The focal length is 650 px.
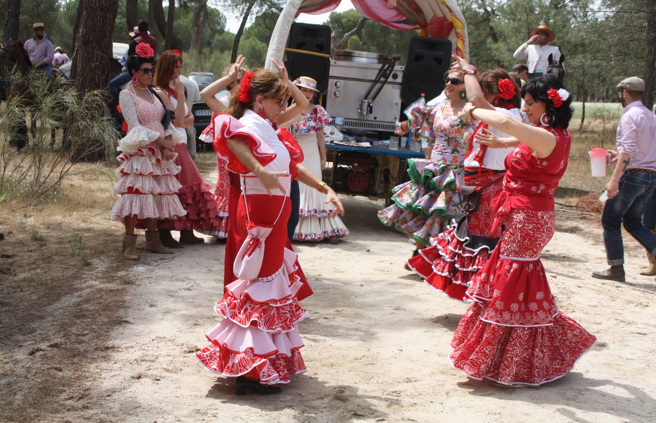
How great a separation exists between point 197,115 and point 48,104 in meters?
7.16

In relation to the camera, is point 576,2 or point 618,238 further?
point 576,2

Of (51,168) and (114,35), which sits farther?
(114,35)

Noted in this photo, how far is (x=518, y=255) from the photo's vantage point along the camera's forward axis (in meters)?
4.01

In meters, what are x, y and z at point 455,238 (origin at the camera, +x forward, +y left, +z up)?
(5.21, -1.02, -0.22)

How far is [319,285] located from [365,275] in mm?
631

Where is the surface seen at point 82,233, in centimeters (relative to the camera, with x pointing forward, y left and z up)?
(712, 268, -24)

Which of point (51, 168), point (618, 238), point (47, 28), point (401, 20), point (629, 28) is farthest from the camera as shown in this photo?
point (47, 28)

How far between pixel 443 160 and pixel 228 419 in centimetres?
359

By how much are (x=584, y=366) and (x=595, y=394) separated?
487mm

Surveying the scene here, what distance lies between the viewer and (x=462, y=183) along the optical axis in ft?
20.1

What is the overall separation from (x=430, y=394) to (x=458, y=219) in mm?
1917

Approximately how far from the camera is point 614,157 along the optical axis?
19.6ft

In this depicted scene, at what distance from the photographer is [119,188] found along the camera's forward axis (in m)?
6.19

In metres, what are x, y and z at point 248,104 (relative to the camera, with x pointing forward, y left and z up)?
(3.76, 0.45, 0.62)

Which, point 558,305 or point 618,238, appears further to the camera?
point 618,238

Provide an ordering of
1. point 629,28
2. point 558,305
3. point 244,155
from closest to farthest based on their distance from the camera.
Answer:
point 244,155
point 558,305
point 629,28

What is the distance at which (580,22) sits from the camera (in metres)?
19.4

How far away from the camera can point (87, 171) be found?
9500 mm

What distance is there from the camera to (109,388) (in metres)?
3.68

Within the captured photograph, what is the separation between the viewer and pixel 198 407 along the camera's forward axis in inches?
138

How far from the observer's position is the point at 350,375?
4.12 m

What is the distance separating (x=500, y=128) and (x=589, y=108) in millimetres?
38561
